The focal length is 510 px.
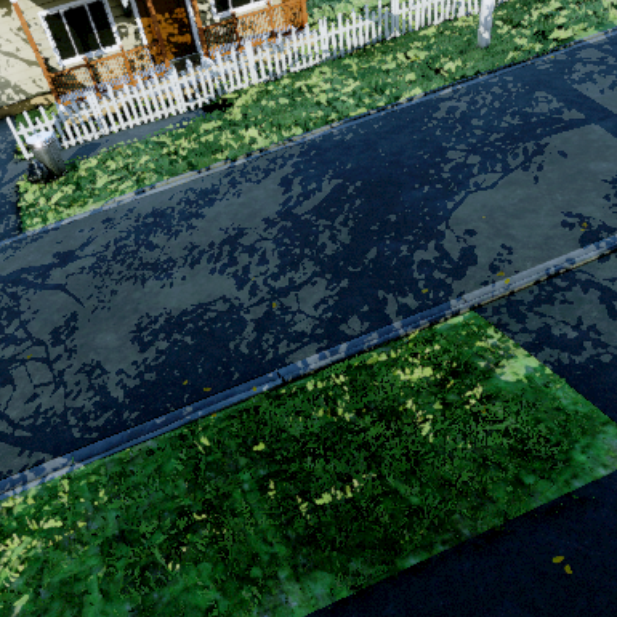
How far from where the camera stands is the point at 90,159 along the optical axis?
43.1 feet

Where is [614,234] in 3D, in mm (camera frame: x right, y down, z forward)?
(4411, -988, 8086)

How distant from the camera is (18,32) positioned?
16.1 metres

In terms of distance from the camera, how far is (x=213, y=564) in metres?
4.59

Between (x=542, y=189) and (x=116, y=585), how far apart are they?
28.7 feet

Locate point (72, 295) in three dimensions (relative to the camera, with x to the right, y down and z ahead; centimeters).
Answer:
(-414, -18, 877)

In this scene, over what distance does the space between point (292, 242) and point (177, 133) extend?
20.2ft

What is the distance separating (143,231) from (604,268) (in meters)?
7.85

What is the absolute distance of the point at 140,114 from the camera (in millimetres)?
15130

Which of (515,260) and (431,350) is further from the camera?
(515,260)

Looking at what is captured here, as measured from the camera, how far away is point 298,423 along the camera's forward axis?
5.89 metres

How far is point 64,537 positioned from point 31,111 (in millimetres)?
16223

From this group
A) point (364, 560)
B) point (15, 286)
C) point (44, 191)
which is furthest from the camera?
point (44, 191)

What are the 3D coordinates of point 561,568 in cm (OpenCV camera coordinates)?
(213, 222, 425)

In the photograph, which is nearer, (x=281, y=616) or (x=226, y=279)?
(x=281, y=616)

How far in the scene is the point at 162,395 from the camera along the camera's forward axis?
6.63 m

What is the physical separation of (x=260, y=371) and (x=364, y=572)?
122 inches

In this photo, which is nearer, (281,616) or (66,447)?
(281,616)

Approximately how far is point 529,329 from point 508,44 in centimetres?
1080

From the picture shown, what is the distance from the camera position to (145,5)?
16.5 metres

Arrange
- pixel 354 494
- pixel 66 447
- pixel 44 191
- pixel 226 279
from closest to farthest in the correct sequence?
pixel 354 494, pixel 66 447, pixel 226 279, pixel 44 191

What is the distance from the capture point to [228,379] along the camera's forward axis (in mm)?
6724

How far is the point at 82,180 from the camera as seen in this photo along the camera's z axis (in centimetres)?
1233
